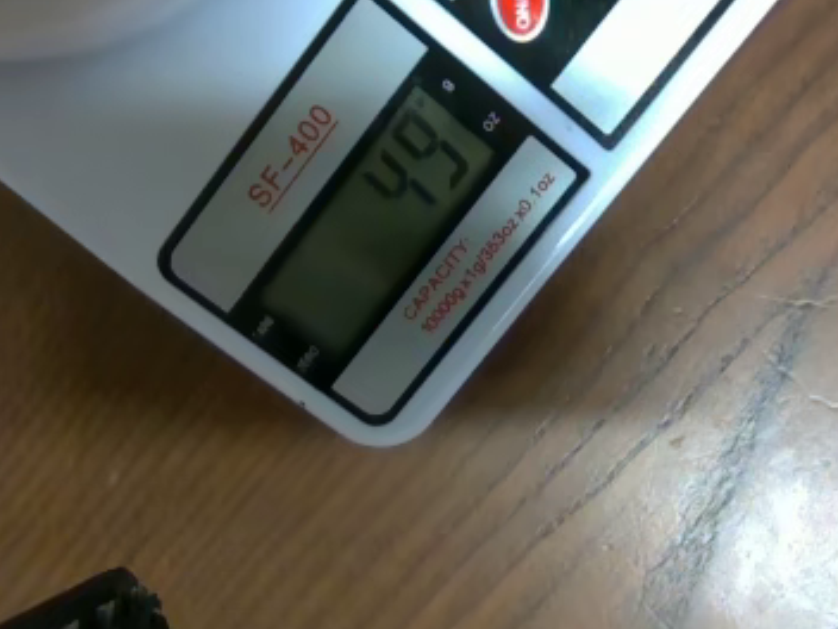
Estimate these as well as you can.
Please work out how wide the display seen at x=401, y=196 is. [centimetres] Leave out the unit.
2.1
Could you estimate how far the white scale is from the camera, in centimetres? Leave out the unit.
14.8
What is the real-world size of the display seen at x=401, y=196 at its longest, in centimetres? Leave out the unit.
5.2
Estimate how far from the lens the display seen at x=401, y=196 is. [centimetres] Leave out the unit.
15.1
